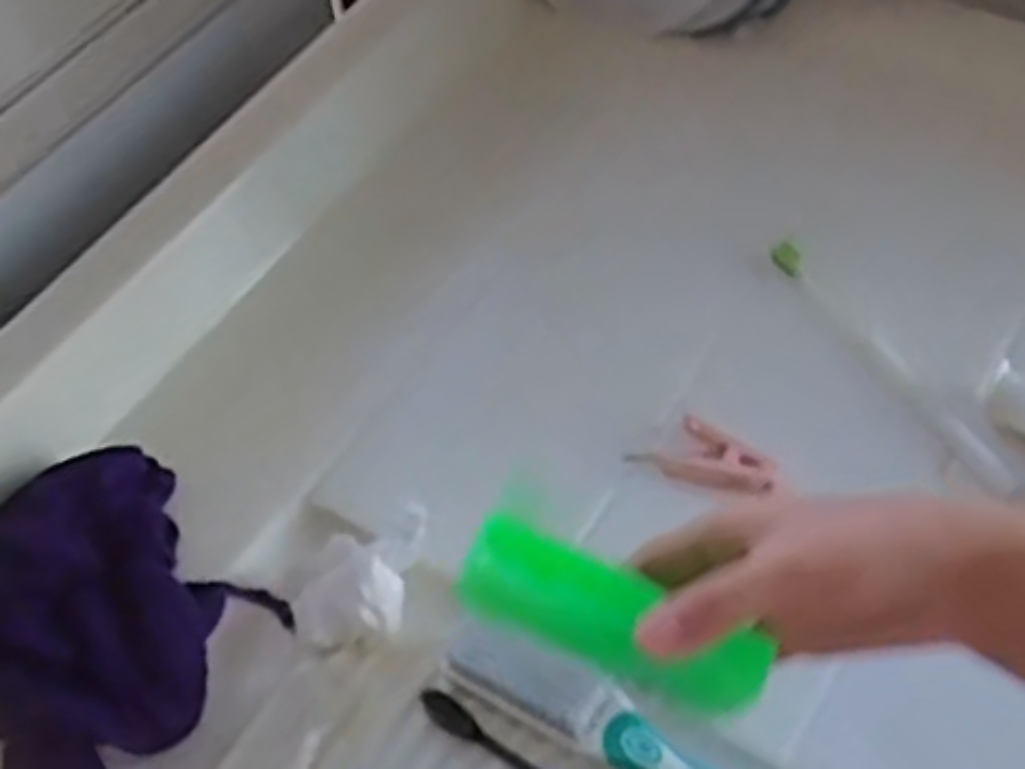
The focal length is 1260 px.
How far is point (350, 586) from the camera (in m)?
0.566
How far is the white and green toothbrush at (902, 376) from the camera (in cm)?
63.8
